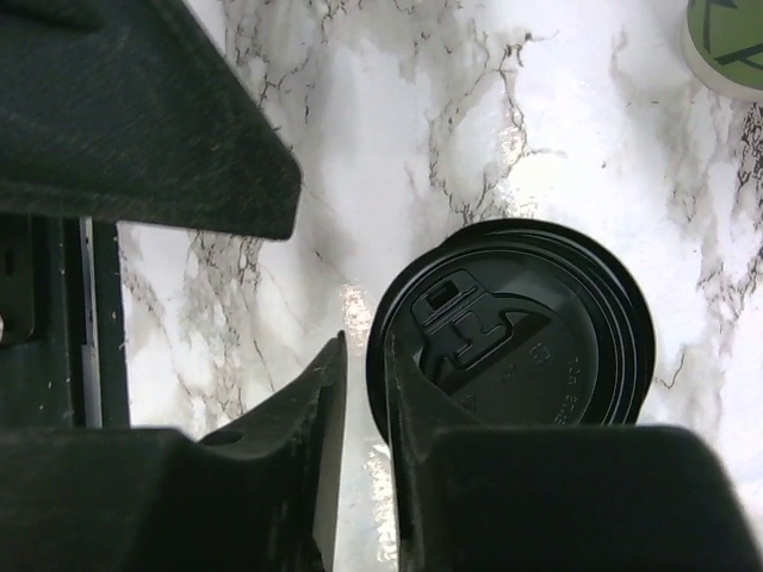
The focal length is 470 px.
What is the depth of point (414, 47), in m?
0.217
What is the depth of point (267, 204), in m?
0.072
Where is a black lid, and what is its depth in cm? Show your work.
Pixel: (518, 316)
Opposite edges: (371, 331), (648, 316)
Size in the image = √((648 - 371)² + (331 - 316)²) = 277 px
Actual size ≈ 9.5 cm
Depth = focal length · actual size / size in the image = 470 · 9.5 / 277 = 16.1 cm
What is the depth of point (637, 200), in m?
0.190
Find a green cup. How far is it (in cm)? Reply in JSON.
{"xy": [724, 29], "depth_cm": 15.7}
